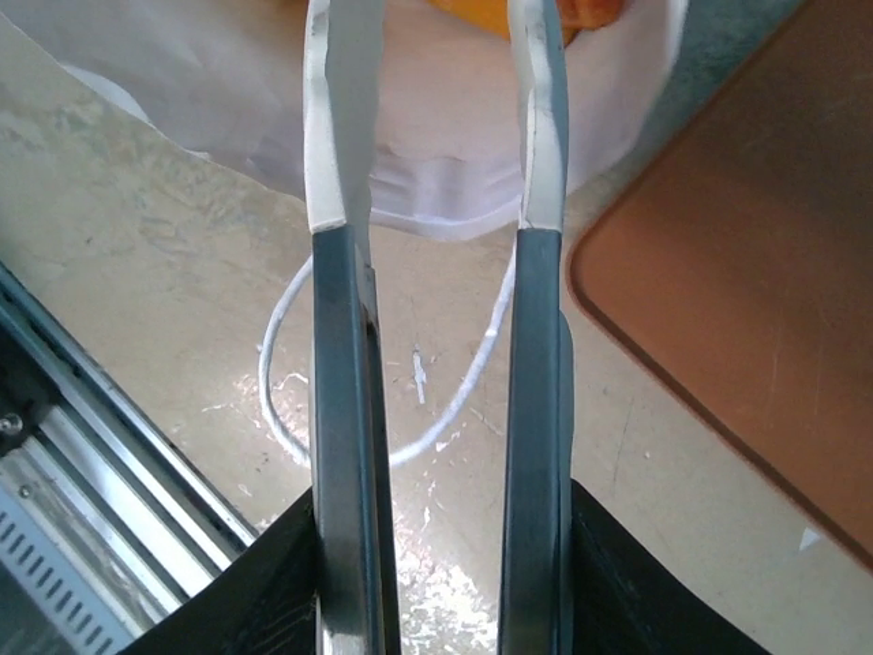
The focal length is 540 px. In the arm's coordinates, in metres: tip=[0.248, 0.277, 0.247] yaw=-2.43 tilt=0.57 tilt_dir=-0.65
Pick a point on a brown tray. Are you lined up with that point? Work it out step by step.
Brown tray: pixel (726, 269)
Where the gripper would land: (498, 405)
Offset right in the image ≈ 0.134 m
Offset up in the image ≈ 0.079 m
Image right, in the arm's axes = (cos(yaw), sin(yaw)) = (cos(-2.43), sin(-2.43)) = (-0.757, -0.653)
Image up, in the arm's axes = (-sin(yaw), cos(yaw)) = (0.653, -0.757)
Move = offset right * image right + offset up * image up = 0.134 * (-0.757, -0.653) + 0.079 * (0.653, -0.757) = (-0.050, -0.147) m
Target = tip + move = (0.248, 0.277) + (-0.050, -0.147) = (0.198, 0.130) m
Length of the move = sqrt((-0.050)^2 + (-0.147)^2) = 0.155 m
Lined up (within 0.02 m)? 0.155 >= 0.02, so no
